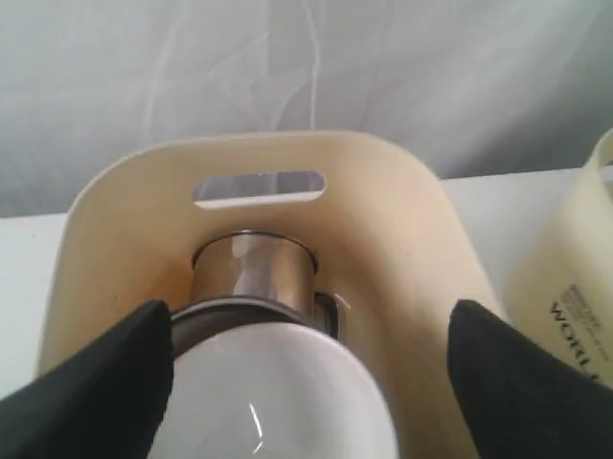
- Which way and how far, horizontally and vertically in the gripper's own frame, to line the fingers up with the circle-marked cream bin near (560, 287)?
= right by 6.0in, down by 2.9in
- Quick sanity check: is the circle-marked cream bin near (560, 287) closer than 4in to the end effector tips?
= no
